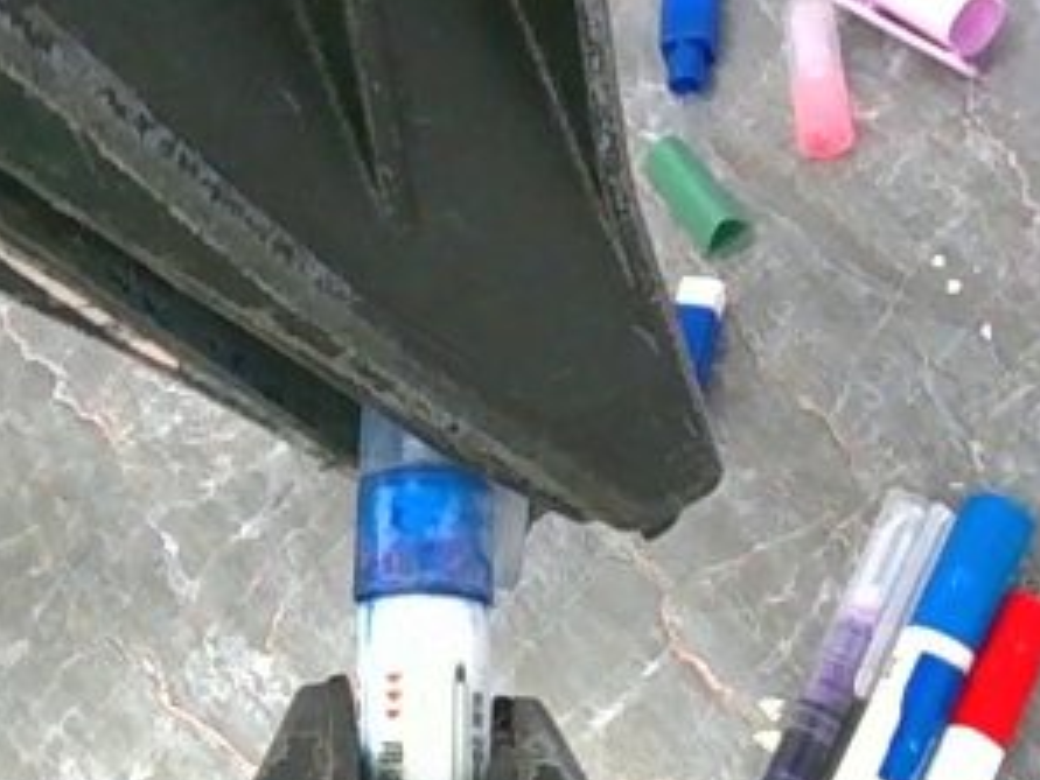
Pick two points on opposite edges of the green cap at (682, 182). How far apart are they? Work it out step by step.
True span ≈ 3.3 cm
Endpoints: (651, 145), (737, 247)
Apparent span = √((737 − 651)² + (247 − 145)²) = 133 px
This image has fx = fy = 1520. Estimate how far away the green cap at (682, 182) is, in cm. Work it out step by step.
Depth = focal length × true span / apparent span = 1520 × 3.3 / 133 = 37.7 cm
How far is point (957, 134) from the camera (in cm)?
34.9
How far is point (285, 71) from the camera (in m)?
0.114
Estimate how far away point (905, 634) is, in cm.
30.2
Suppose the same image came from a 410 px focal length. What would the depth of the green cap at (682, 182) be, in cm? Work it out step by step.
Depth = focal length × true span / apparent span = 410 × 3.3 / 133 = 10.2 cm
